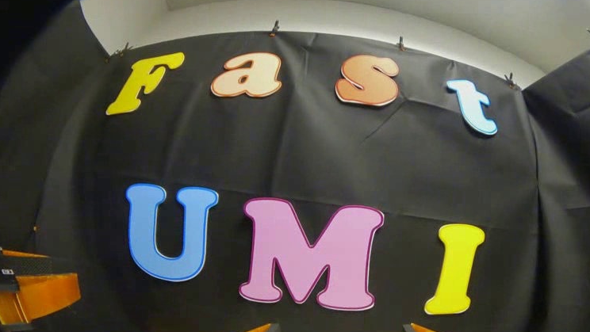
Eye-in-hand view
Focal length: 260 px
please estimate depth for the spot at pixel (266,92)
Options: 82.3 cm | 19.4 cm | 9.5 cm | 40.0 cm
82.3 cm
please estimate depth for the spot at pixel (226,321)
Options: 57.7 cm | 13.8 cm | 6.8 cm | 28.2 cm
57.7 cm
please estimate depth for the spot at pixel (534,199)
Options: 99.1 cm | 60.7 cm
60.7 cm
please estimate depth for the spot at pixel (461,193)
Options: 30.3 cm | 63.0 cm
63.0 cm
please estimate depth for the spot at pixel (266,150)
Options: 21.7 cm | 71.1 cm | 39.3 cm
71.1 cm
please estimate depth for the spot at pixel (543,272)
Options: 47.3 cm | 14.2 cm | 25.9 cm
47.3 cm
